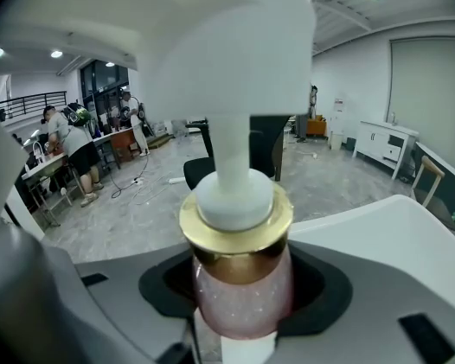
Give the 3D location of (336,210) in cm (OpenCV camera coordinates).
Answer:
(96.6, 26.8, 93.5)

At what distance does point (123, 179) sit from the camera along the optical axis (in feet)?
6.586

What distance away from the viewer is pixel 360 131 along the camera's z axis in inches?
62.75

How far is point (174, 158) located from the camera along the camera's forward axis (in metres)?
2.619

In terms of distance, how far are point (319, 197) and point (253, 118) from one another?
99.8cm

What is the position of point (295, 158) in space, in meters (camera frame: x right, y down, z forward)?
(1.146, -0.397, 2.016)

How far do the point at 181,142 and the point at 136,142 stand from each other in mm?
1366

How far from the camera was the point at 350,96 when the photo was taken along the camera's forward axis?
71.48 inches

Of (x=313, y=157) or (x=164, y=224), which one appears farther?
(x=313, y=157)

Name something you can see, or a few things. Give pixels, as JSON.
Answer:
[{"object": "pink pump bottle", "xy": [238, 298]}]

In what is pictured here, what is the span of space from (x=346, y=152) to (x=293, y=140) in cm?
126.9

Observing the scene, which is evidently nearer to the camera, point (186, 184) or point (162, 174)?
point (186, 184)

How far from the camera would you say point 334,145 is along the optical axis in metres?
2.211

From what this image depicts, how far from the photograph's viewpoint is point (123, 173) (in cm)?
224.9

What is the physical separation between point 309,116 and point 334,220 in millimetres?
3702

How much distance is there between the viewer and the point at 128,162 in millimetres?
2813

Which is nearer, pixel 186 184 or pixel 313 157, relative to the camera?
pixel 186 184

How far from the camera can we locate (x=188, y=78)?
34mm
